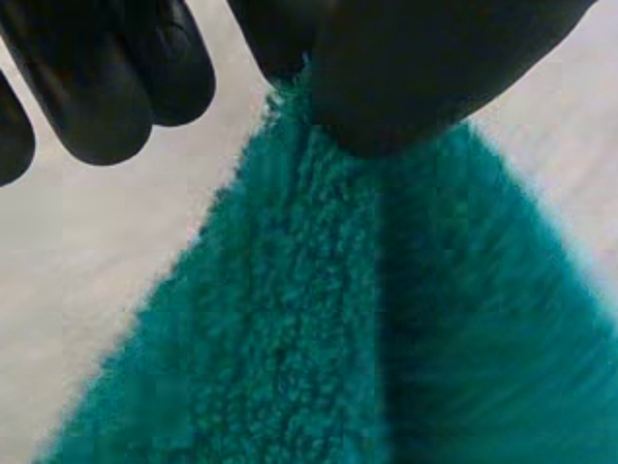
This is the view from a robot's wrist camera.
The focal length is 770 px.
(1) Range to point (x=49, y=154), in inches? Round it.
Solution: 23 in
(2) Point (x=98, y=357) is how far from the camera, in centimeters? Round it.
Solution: 57 cm
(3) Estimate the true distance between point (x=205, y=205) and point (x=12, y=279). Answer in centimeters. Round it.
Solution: 16 cm
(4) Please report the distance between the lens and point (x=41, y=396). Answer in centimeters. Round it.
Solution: 56 cm
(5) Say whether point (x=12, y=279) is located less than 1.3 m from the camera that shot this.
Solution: yes
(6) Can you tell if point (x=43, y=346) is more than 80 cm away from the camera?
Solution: no
